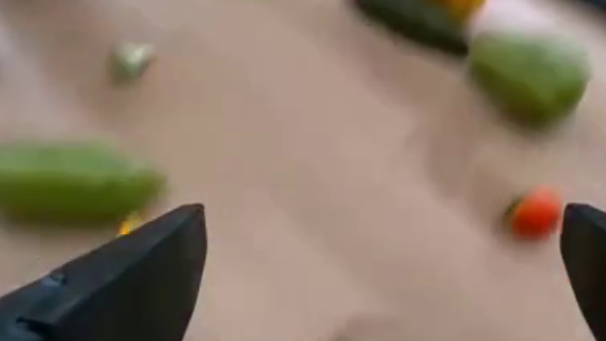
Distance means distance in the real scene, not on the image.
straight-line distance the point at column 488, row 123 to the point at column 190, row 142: 9.8 inches.
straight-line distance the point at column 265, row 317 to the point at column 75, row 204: 5.7 inches.
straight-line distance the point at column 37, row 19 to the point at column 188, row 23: 5.5 inches.
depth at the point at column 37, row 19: 19.5 inches.
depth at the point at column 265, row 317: 13.6 inches.
